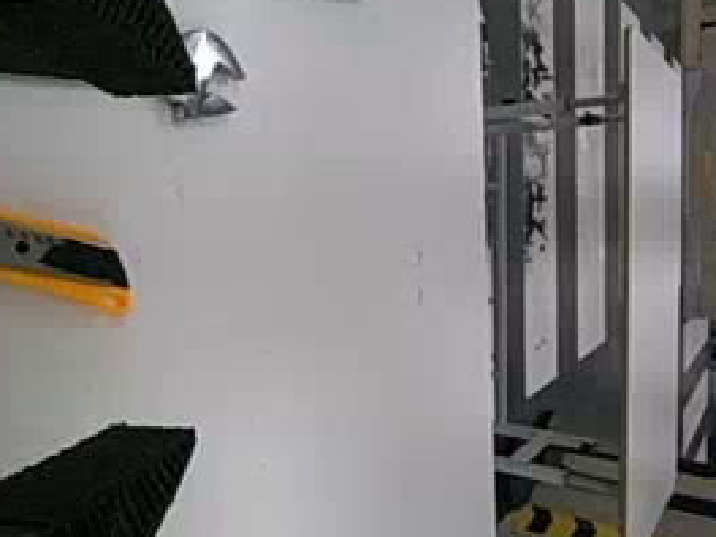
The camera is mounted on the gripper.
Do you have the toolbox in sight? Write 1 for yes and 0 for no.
0
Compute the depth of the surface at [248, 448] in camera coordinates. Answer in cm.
39.0
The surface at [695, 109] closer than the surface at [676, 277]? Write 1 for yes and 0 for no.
0
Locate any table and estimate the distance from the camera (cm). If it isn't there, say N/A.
[313, 345], 43.6 centimetres
